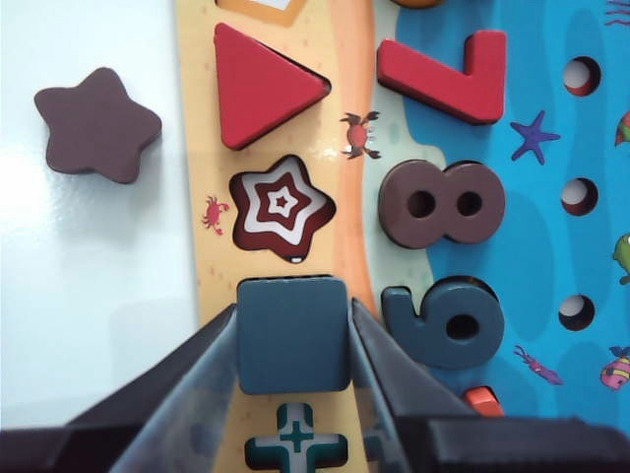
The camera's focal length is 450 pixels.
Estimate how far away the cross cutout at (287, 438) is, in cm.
15.2
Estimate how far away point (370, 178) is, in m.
0.137
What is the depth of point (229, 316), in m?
0.117
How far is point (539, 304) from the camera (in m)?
0.143
